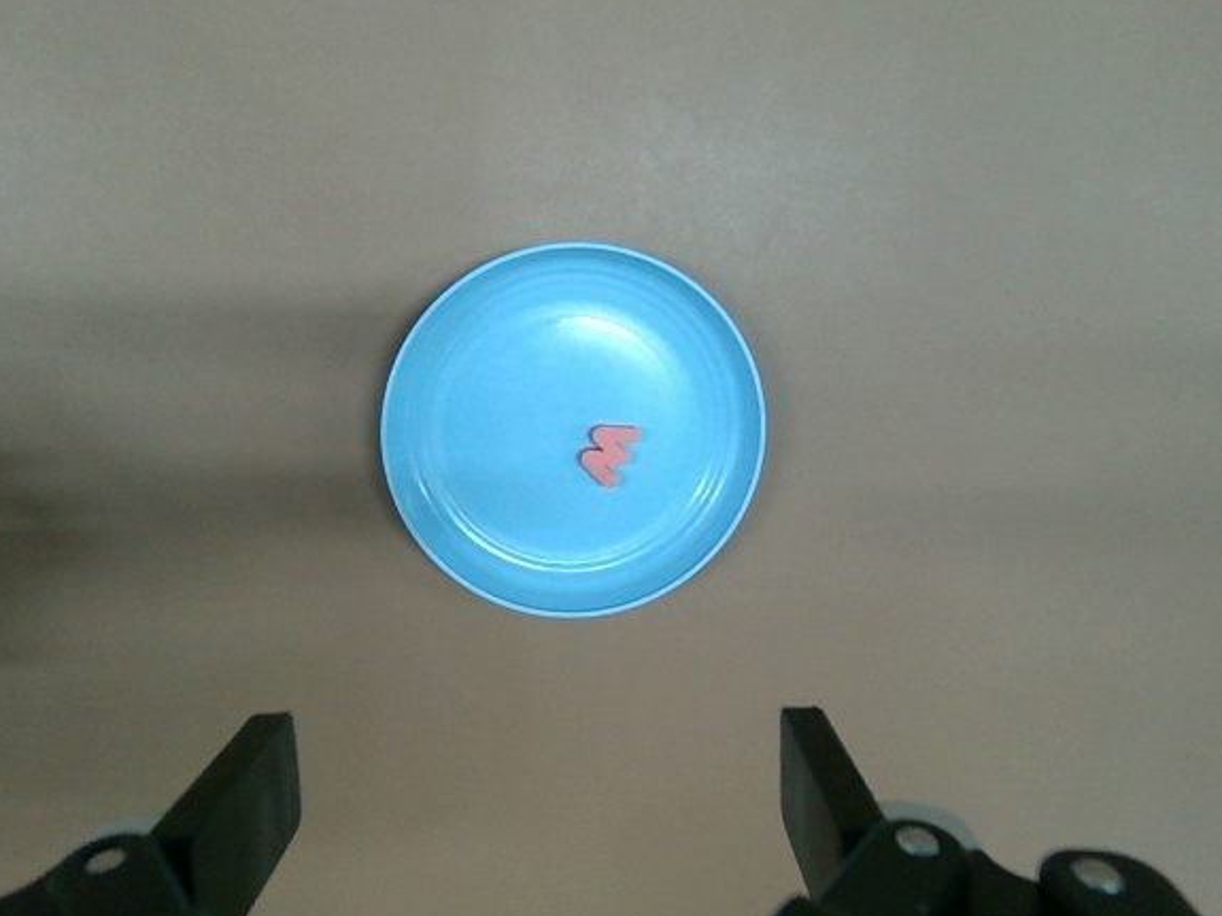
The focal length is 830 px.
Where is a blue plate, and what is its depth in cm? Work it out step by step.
Position in the image: (574, 406)
Endpoints: (383, 430), (764, 430)
Span in pixels = 764 - 383 = 381 px
Actual span ≈ 19.6 cm
Distance from the camera = focal length * actual span / span in pixels = 830 * 19.6 / 381 = 42.7 cm
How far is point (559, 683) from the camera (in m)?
0.474
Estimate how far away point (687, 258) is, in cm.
43.1
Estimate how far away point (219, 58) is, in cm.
39.2
